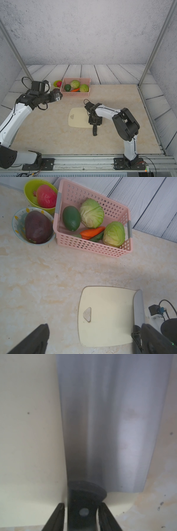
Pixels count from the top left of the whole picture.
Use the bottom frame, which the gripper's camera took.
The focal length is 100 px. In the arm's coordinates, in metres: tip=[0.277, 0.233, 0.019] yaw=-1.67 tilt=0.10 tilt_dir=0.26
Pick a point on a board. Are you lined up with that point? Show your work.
Board: pixel (2, 430)
Spot straight below the gripper: (82, 501)
Error right in the image: about -0.058 m
Error up in the image: about 0.065 m
Image right, in the arm's axes = (cos(yaw), sin(yaw)) = (cos(-1.67), sin(-1.67)) = (-0.099, -0.995)
Image up, in the arm's axes = (-sin(yaw), cos(yaw)) = (0.995, -0.099)
Move = error right * image right + error up * image up = -0.058 * (-0.099, -0.995) + 0.065 * (0.995, -0.099) = (0.070, 0.051) m
Target = tip + move = (0.277, 0.233) + (0.070, 0.051) = (0.347, 0.284) m
Length of the move = sqrt(0.070^2 + 0.051^2) = 0.087 m
Lined up (within 0.02 m)? 0.087 >= 0.02, so no
